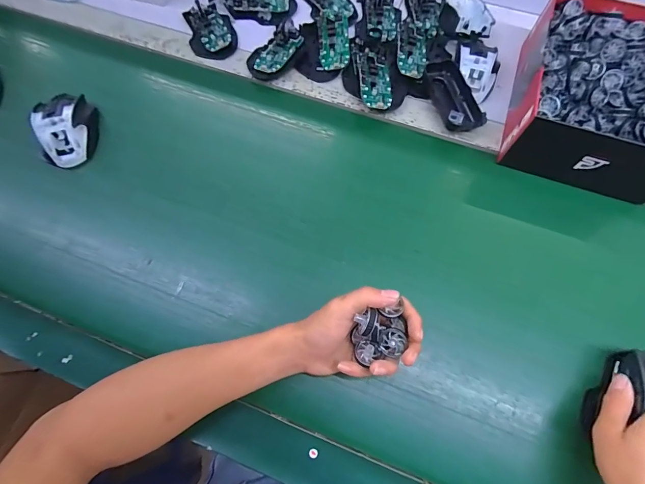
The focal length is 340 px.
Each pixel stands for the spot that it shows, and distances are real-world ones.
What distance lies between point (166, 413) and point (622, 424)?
0.406m

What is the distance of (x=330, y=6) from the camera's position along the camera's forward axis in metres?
0.558

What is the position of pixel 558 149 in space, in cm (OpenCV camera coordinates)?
(28.4, -11.2, 40.5)

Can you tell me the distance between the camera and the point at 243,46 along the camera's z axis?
532 mm

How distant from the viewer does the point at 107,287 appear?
0.393 meters

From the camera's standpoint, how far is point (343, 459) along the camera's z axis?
13.11 inches

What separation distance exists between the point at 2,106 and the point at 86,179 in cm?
21.0

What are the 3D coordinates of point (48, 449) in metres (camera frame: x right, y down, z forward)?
(-0.218, 0.165, 0.267)

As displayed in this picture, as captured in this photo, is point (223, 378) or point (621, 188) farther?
point (621, 188)

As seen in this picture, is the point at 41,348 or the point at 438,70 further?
the point at 438,70

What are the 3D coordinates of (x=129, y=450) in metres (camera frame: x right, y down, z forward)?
(-0.167, 0.180, 0.290)

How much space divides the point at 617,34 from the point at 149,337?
70.9 centimetres

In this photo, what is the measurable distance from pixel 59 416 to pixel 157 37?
539 millimetres

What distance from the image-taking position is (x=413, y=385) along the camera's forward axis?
0.355 meters

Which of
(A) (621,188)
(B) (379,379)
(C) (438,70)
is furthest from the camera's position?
(C) (438,70)

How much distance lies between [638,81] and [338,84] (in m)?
0.402

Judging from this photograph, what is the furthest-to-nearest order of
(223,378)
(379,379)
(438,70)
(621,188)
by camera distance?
(438,70)
(621,188)
(379,379)
(223,378)

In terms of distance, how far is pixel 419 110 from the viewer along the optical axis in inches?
19.06

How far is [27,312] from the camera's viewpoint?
384mm

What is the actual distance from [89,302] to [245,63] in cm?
40.0

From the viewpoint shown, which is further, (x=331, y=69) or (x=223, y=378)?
(x=331, y=69)

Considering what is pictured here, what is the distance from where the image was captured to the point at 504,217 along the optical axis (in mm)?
548

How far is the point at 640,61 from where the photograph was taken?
44.4cm
